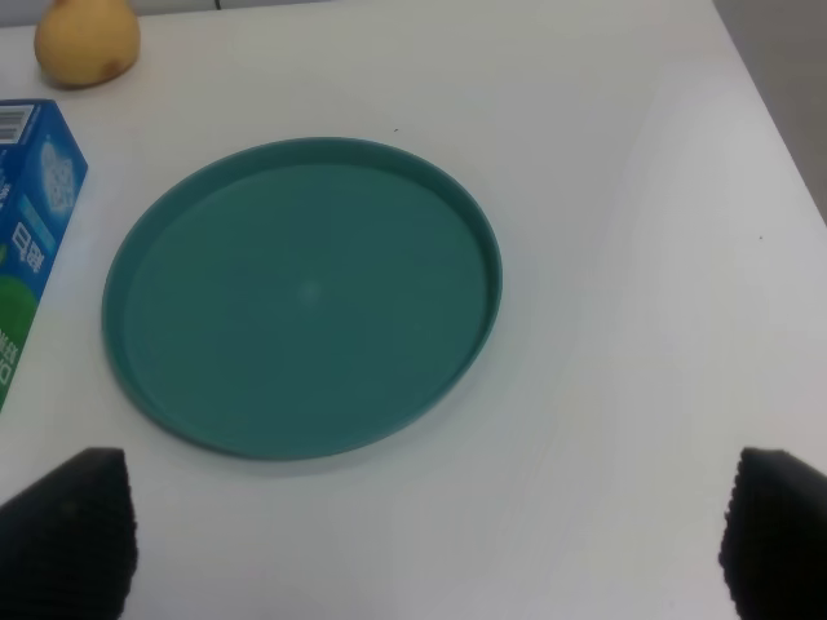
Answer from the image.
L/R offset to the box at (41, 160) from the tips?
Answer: Left 22.5cm.
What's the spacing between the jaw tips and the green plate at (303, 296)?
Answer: Approx. 34.7cm.
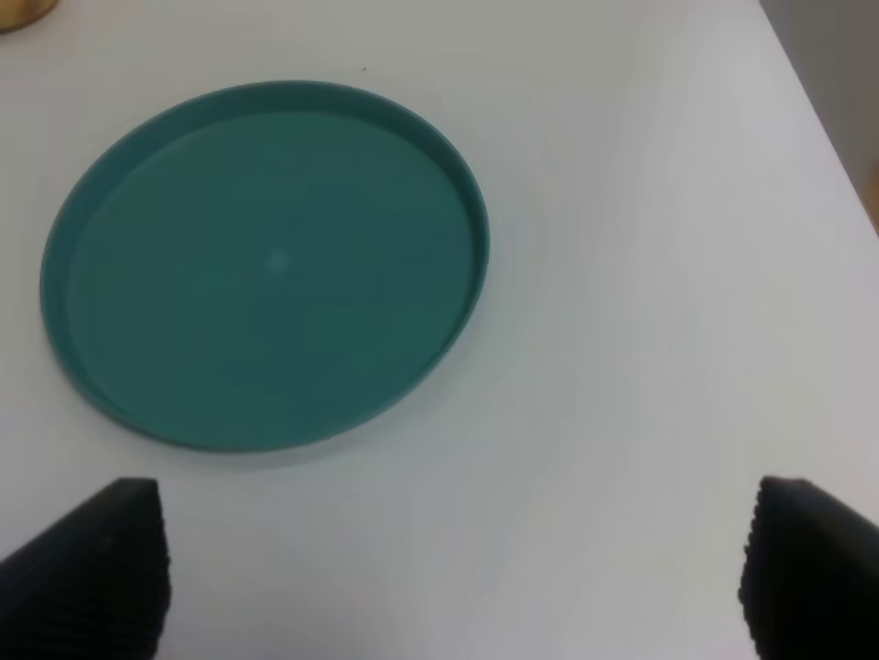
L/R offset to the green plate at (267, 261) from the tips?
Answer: Left 9.3cm.
